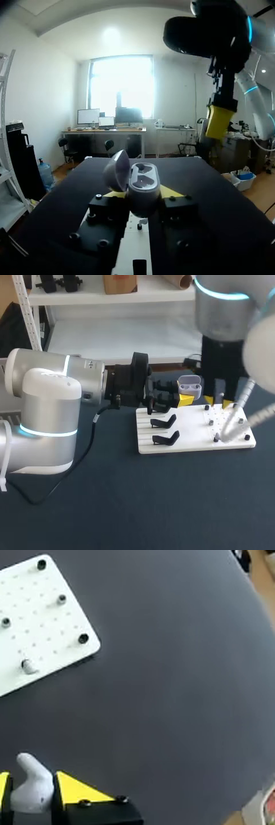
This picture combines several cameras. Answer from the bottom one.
quick q: the spot at pixel (256, 772) farther from cam than the spot at pixel (71, 658)?
[a] No
[b] Yes
Answer: b
Camera distance of the spot at pixel (201, 633)?
[a] 428 millimetres
[b] 106 millimetres
[c] 861 millimetres
[d] 213 millimetres
Answer: a
Find the depth of the spot at pixel (238, 637).
[a] 270 millimetres
[b] 464 millimetres
Answer: b
How far off is the spot at pixel (154, 666) from whoever took this picture?
[a] 148 millimetres
[b] 92 millimetres
[c] 238 millimetres
[d] 384 millimetres
Answer: d
